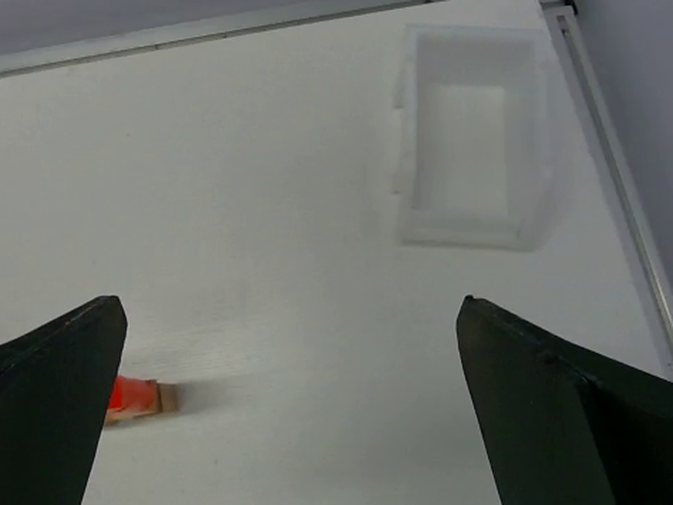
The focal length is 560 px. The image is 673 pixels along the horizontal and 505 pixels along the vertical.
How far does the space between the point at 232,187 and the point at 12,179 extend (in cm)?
22.1

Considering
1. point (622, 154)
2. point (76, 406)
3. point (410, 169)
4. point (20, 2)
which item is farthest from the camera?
point (622, 154)

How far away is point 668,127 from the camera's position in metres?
0.521

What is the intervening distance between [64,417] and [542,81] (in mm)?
478

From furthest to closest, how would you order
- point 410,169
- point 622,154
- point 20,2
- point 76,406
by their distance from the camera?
1. point 622,154
2. point 20,2
3. point 410,169
4. point 76,406

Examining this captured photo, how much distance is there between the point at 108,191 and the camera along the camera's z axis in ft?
1.720

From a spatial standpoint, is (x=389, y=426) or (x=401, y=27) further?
(x=401, y=27)

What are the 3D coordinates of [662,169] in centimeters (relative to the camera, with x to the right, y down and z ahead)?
(30.0, -7.7, 53.9)

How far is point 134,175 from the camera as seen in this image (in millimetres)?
529

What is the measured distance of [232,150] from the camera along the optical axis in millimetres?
538

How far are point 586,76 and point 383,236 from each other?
281 millimetres

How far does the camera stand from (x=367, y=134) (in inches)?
21.52

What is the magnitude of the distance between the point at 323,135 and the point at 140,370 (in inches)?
10.93

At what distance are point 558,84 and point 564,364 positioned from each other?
1.772 feet

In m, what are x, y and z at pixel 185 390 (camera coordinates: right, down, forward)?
(-0.132, 0.120, 0.485)

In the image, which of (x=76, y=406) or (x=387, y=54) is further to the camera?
(x=387, y=54)

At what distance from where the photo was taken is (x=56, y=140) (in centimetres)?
53.5

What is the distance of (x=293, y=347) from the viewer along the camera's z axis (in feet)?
1.630

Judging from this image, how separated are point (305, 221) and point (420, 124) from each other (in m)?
0.148

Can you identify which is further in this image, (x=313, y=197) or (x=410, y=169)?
(x=313, y=197)

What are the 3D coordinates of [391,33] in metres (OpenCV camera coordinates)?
(0.056, -0.225, 0.573)

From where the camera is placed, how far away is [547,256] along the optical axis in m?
0.524

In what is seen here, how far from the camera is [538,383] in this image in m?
0.103
